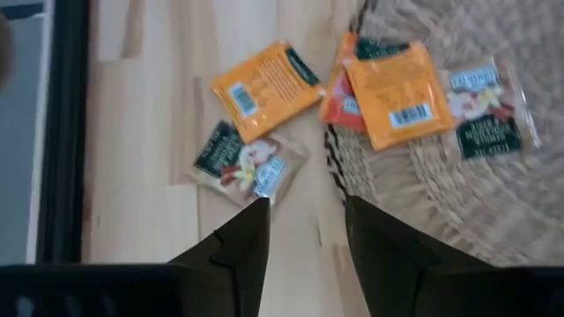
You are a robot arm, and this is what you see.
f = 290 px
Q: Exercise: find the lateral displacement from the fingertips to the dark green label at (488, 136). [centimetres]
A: The left/right gap between the gripper fingers and the dark green label at (488, 136) measures 14.0 cm right.
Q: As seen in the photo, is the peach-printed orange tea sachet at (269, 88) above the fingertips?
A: Yes.
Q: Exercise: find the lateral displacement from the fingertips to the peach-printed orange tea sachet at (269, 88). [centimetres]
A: The left/right gap between the gripper fingers and the peach-printed orange tea sachet at (269, 88) measures 2.2 cm left.
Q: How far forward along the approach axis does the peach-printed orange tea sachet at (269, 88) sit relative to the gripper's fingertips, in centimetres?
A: The approach-axis offset between the TCP and the peach-printed orange tea sachet at (269, 88) is 13.7 cm.
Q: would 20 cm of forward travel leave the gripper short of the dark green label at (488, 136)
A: no
